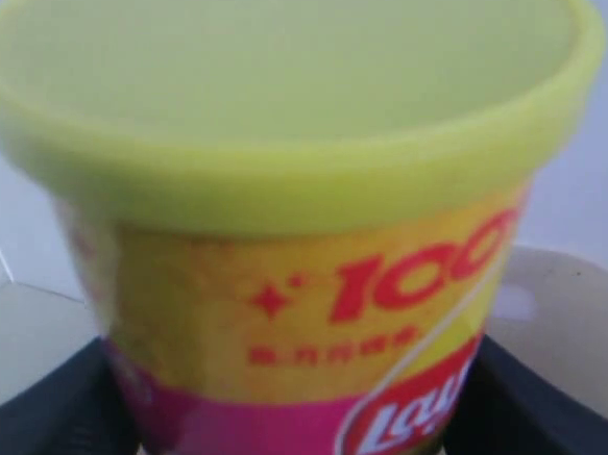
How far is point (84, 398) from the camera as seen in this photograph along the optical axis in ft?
0.258

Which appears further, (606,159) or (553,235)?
(553,235)

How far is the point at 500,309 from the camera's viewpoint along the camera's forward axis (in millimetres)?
300

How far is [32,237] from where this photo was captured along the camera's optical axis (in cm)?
61.6

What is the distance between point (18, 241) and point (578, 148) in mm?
617

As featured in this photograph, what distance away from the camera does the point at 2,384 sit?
513 mm

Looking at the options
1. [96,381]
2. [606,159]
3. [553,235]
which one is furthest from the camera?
[553,235]

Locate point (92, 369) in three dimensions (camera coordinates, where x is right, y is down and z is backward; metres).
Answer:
(-0.034, 0.023, -0.084)

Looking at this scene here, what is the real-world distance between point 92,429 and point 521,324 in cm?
26.1

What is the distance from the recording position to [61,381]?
0.081 metres

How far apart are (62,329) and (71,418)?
573mm

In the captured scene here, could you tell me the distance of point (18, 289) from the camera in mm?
693

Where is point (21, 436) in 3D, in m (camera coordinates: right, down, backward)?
(-0.037, 0.027, -0.068)

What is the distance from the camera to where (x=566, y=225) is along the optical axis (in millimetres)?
287

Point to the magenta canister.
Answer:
(301, 297)

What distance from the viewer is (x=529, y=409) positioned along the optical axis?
7.4 cm

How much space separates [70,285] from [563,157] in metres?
0.561
